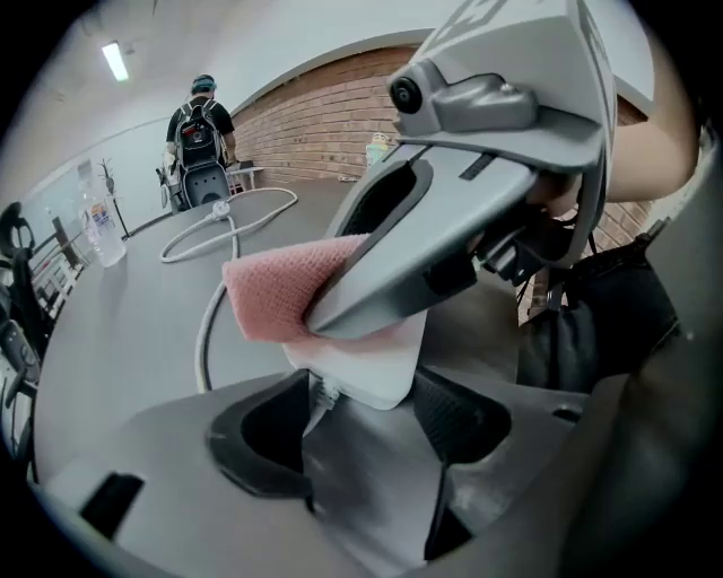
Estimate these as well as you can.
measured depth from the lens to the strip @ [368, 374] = 8.8 cm
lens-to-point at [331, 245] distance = 8.9 cm
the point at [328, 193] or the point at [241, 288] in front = the point at [241, 288]
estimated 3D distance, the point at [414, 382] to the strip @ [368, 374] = 2.6 cm
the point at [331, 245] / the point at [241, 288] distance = 4.9 cm
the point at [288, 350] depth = 9.4 cm
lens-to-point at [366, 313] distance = 8.0 cm
